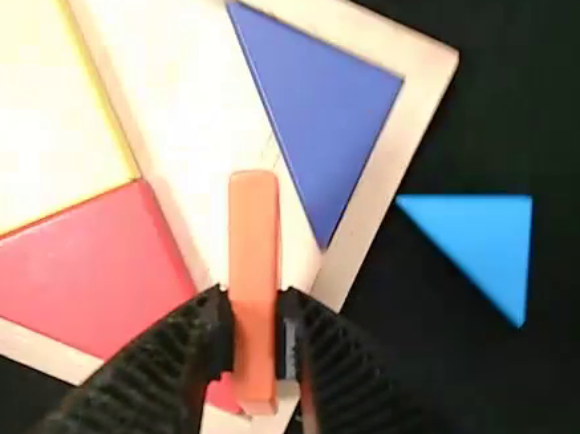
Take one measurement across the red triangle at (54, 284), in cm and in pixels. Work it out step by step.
Real size ≈ 3.7 cm
Edges: (30, 225), (81, 350)
Apparent size = sqrt((81 - 30)^2 + (350 - 225)^2) = 135 px
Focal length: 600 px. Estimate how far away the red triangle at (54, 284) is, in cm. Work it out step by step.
Distance from the camera = focal length * real size / apparent size = 600 * 3.7 / 135 = 16.4 cm
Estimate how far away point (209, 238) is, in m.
0.163
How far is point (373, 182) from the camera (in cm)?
15.7
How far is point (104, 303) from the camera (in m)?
0.164
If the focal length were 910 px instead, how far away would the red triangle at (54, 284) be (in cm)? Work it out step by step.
Distance from the camera = focal length * real size / apparent size = 910 * 3.7 / 135 = 24.9 cm
